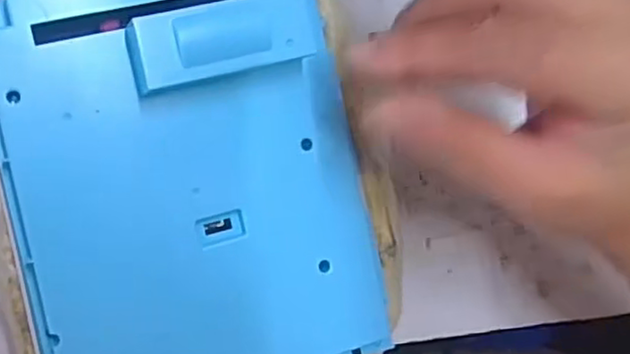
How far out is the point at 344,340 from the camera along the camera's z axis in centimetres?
25.1

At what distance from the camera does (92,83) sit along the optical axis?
20.6 centimetres

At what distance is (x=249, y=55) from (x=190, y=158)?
0.041 metres

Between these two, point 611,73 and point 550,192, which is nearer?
point 611,73

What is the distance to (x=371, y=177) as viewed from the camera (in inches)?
10.58

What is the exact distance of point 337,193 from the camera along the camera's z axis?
0.806ft

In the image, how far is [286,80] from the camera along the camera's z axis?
235 millimetres

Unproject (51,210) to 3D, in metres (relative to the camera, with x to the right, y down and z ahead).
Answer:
(-0.087, 0.011, 0.205)

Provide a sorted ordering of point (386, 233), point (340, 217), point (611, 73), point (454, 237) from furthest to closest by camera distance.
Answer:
point (454, 237) > point (386, 233) > point (340, 217) > point (611, 73)

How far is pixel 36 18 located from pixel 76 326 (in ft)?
0.341

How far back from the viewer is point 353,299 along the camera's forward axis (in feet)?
0.821

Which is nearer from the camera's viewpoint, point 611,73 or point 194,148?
point 611,73

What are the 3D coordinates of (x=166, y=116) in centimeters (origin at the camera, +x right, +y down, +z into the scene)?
(-5.1, -2.1, 21.7)

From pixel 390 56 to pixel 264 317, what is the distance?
10.0 cm

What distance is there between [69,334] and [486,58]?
15.6 centimetres

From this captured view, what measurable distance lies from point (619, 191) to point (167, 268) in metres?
0.144

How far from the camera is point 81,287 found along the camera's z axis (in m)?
0.210

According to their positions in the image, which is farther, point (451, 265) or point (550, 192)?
point (451, 265)

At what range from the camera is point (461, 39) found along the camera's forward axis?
0.666ft

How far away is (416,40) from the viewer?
0.678 feet

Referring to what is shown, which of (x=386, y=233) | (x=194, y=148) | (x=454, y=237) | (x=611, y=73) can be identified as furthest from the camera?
(x=454, y=237)

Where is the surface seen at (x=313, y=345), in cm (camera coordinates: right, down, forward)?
(-0.2, 6.0, 24.4)

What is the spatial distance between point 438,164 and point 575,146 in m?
0.040
